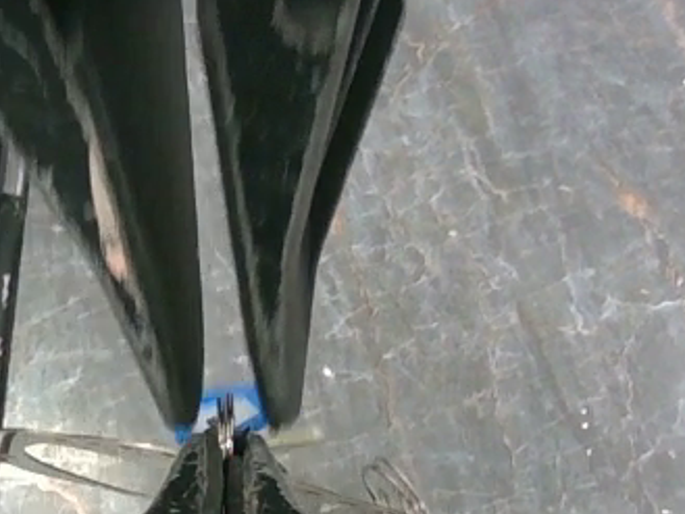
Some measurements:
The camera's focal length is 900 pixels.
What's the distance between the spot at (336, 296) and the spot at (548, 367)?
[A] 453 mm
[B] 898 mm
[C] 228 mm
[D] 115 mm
D
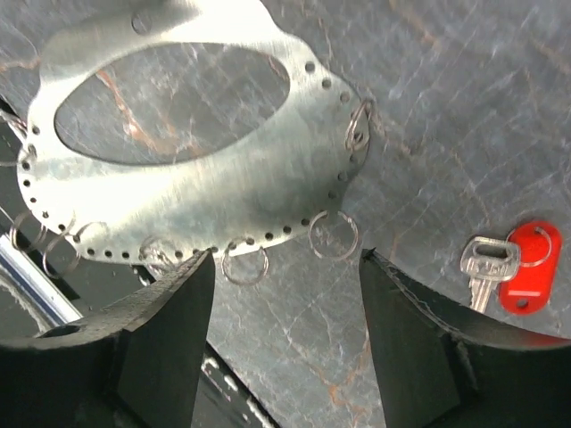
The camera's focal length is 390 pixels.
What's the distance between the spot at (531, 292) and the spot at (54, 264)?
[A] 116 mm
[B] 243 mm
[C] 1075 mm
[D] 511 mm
B
